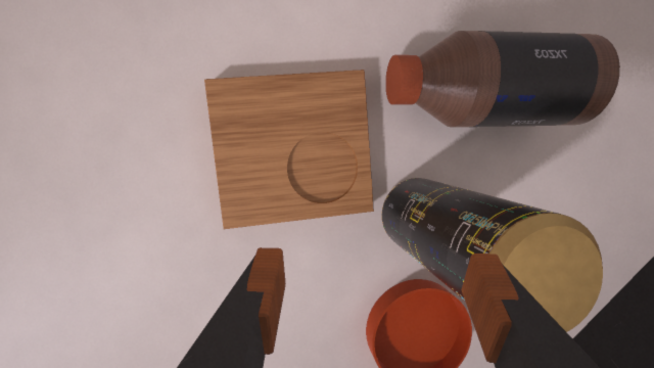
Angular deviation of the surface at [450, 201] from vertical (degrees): 0 deg
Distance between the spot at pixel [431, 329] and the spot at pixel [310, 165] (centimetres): 16.3 cm
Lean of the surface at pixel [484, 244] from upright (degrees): 0 deg
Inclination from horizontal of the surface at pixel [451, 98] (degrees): 47 deg
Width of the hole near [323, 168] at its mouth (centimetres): 4.7 cm
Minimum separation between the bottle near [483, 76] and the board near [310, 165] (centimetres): 1.4 cm
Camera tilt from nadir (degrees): 12 deg
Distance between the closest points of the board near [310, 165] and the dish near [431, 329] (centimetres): 6.6 cm
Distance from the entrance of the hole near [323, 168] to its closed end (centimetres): 0.4 cm
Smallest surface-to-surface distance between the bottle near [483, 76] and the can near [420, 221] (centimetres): 3.7 cm
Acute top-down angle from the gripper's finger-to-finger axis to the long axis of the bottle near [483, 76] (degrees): 2 deg
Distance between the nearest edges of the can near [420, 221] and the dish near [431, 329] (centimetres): 2.6 cm
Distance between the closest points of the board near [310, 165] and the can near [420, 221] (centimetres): 1.0 cm
